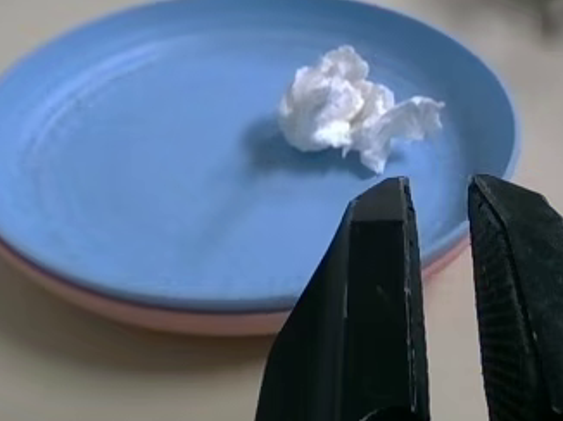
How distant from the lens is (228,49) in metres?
0.329

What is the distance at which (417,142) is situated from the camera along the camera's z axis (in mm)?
271

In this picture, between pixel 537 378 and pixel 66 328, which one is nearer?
pixel 537 378

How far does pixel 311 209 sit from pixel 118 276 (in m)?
0.070

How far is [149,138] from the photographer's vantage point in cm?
28.2

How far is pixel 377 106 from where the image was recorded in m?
0.265

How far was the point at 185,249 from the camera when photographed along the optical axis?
236 millimetres

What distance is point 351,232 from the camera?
0.080 meters

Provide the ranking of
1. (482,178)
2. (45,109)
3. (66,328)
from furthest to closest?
1. (45,109)
2. (66,328)
3. (482,178)

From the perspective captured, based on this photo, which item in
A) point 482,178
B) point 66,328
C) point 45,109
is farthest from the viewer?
point 45,109

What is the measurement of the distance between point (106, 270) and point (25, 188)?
0.048 metres

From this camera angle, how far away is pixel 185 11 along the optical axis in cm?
33.3

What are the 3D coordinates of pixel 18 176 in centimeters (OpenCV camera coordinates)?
(-9.1, -1.2, 25.0)

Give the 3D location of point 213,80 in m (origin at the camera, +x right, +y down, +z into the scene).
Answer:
(-0.031, -0.060, 0.312)

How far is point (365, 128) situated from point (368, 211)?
18.1cm

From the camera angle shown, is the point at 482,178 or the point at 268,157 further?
the point at 268,157

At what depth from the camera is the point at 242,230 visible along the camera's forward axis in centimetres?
24.3

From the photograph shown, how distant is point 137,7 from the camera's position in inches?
12.71

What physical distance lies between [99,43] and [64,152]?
0.070 meters

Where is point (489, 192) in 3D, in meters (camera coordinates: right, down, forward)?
(0.027, -0.002, 0.087)

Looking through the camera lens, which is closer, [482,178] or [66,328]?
[482,178]

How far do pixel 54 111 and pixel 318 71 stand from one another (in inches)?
4.25

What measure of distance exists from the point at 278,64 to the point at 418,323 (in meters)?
0.264
